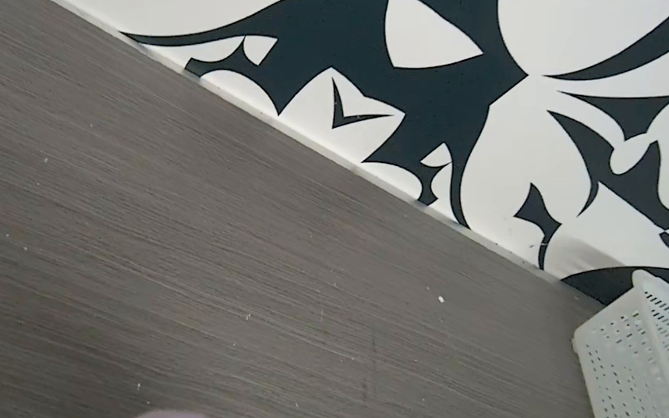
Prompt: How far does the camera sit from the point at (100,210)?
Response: About 38.4 centimetres

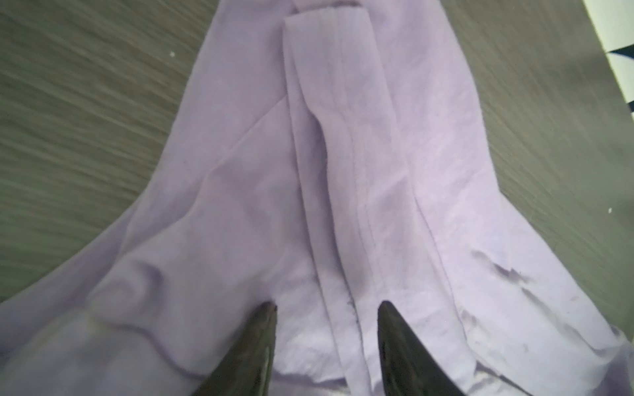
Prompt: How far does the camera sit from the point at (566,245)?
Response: About 23.6 centimetres

